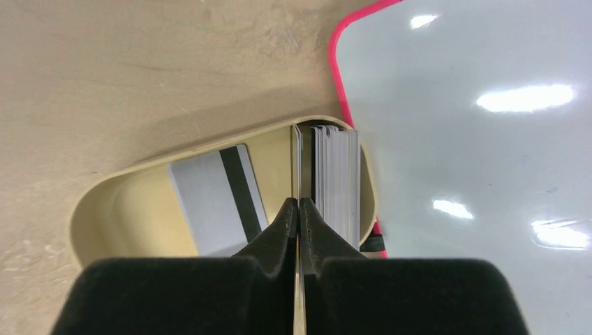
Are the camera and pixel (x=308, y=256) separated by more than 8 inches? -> No.
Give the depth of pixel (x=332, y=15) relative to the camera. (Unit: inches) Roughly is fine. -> Approx. 9 inches.
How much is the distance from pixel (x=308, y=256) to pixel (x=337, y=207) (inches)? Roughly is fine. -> Approx. 4 inches.
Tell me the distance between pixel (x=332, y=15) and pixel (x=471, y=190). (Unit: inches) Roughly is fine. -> Approx. 6 inches.
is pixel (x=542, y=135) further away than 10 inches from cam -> No.
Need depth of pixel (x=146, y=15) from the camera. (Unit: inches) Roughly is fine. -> Approx. 8 inches.
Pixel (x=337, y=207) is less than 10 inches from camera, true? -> Yes.
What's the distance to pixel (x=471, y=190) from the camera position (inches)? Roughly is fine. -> Approx. 7 inches.
